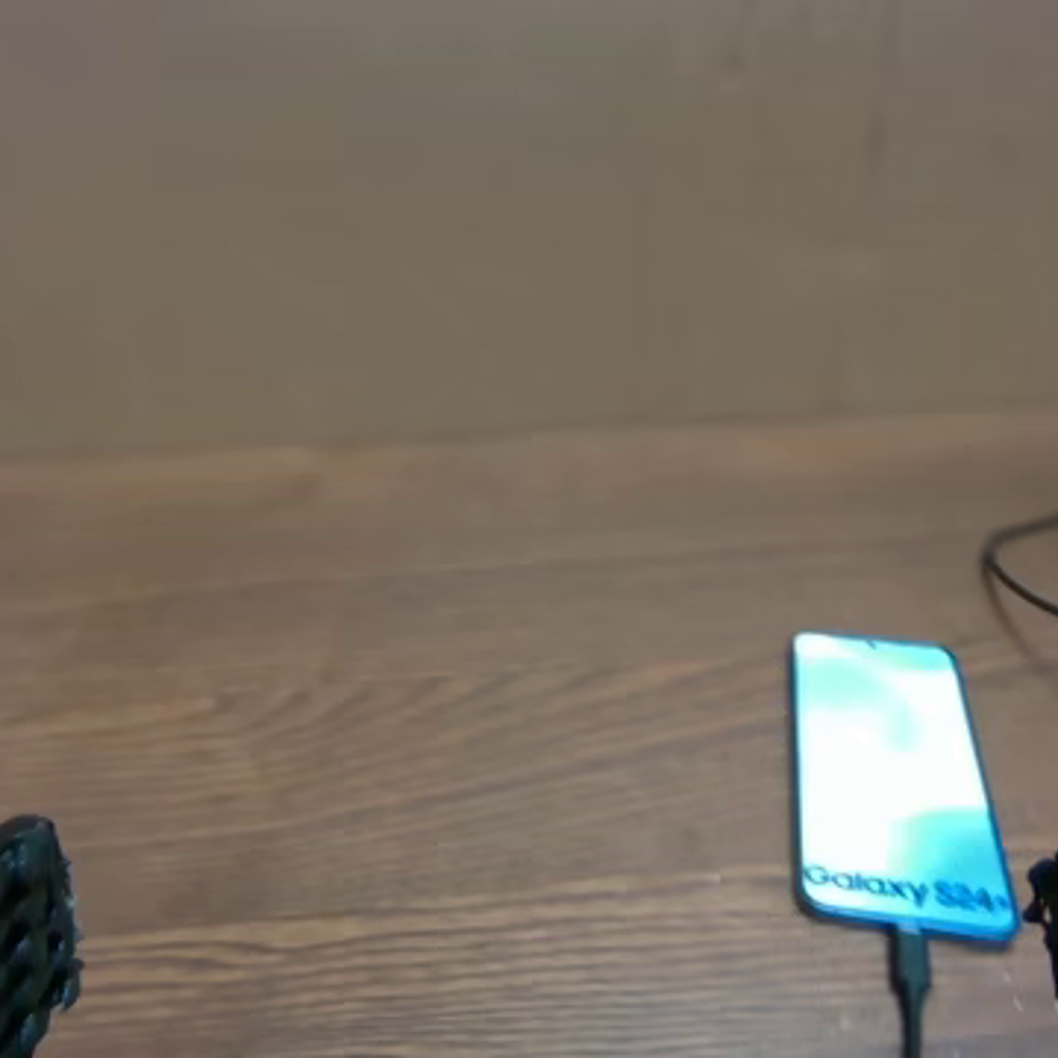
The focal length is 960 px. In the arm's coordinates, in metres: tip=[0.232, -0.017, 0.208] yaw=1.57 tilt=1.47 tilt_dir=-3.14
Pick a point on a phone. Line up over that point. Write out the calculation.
Phone: at (900, 865)
Spot straight below the gripper: below the image
Gap right in the image ≈ 0.140 m
Gap up in the image ≈ 0.171 m
Image right, in the arm's axes = (cos(yaw), sin(yaw)) = (cos(1.57), sin(1.57)) = (0.001, 1.000)
Image up, in the arm's axes = (-sin(yaw), cos(yaw)) = (-1.000, 0.001)
Move = gap right × image right + gap up × image up = 0.140 × (0.001, 1.000) + 0.171 × (-1.000, 0.001) = (-0.171, 0.140) m
New position = tip + move = (0.232, -0.017) + (-0.171, 0.140) = (0.061, 0.123) m
Distance to move = √((-0.171)² + 0.140²) = 0.221 m
Lined up to begin with (within 0.02 m)? 0.221 ≥ 0.02, so no
